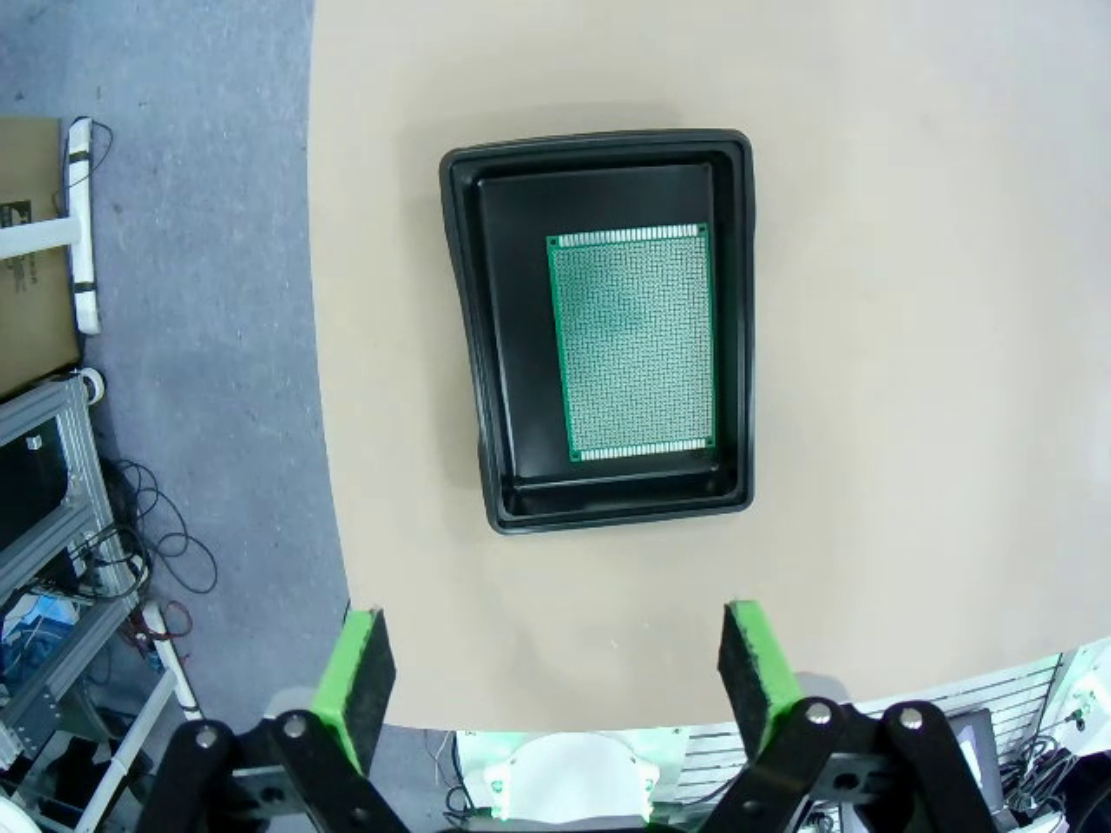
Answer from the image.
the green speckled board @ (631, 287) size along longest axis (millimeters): 118
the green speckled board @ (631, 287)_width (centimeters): 8
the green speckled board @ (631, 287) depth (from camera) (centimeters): 30
